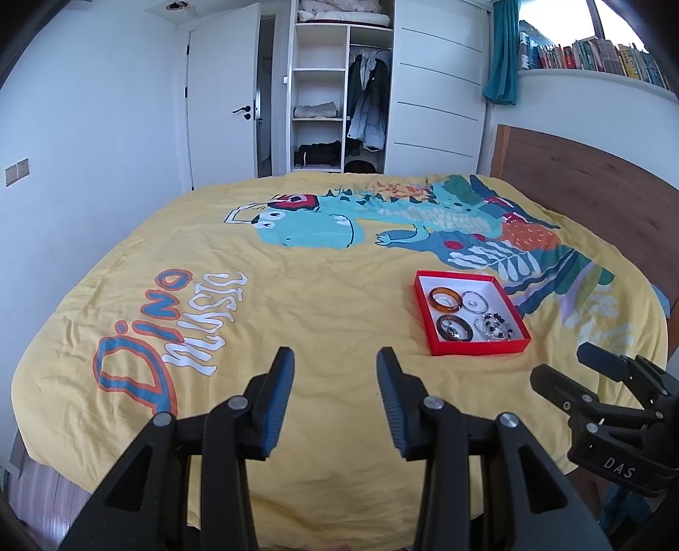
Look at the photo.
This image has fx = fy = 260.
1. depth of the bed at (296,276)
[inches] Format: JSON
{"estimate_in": 22.4}
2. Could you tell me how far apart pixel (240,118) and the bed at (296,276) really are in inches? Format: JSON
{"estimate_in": 68.9}
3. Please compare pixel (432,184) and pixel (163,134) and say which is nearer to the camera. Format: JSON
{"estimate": "pixel (432,184)"}
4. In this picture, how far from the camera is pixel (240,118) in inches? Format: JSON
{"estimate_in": 63.0}
